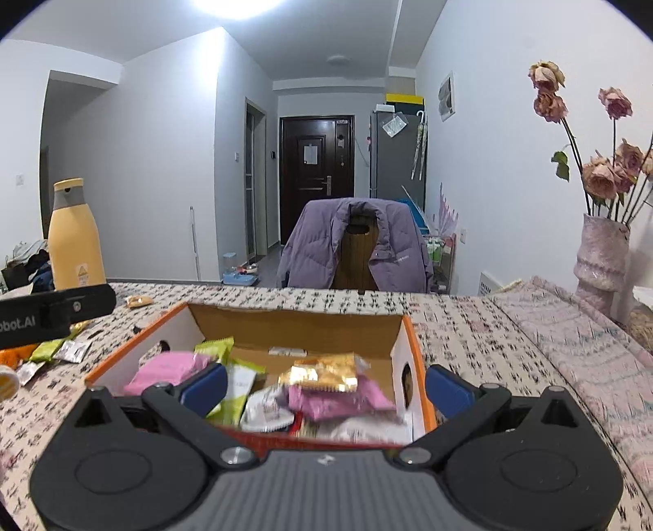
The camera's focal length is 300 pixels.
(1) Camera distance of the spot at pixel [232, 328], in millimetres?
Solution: 433
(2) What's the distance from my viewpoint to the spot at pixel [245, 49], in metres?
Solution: 2.584
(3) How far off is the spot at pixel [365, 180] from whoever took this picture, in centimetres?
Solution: 441.4
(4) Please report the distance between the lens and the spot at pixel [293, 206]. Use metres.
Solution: 4.603
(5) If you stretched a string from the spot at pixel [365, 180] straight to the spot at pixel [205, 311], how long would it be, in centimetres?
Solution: 443.3
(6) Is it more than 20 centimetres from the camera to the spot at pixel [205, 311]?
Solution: Yep
